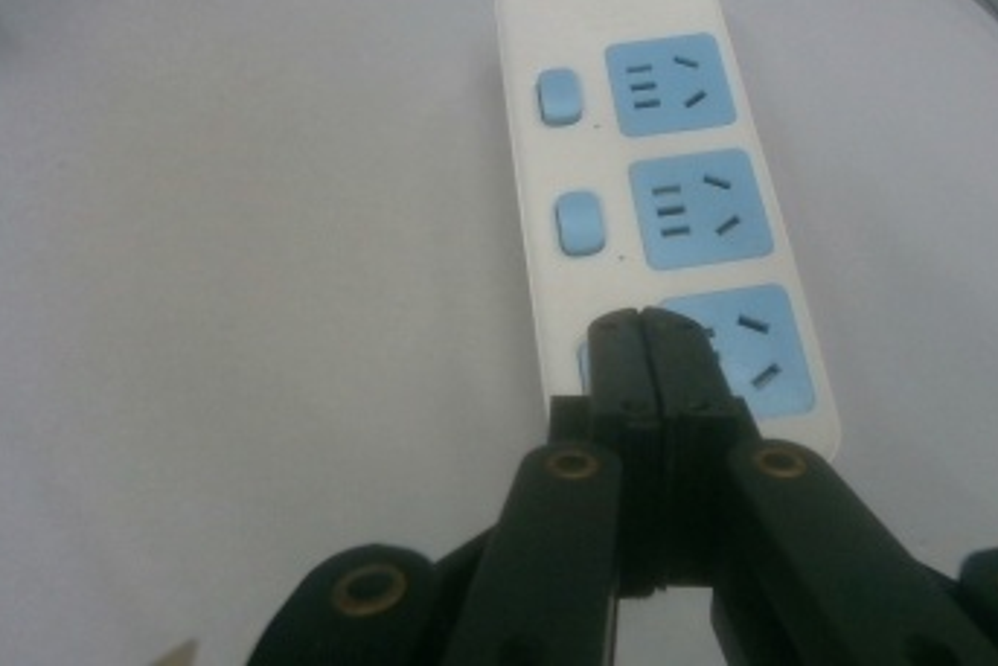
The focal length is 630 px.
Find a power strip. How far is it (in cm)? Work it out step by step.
Position in the image: (650, 213)
Edges: (526, 236), (774, 203)
Span in pixels = sqrt((774 - 526)**2 + (236 - 203)**2) = 250 px
Real span ~ 6.8 cm
Depth = focal length * real span / span in pixels = 630 * 6.8 / 250 = 17.1 cm
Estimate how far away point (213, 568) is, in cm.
17.0
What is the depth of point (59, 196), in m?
0.208
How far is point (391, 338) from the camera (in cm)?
19.1
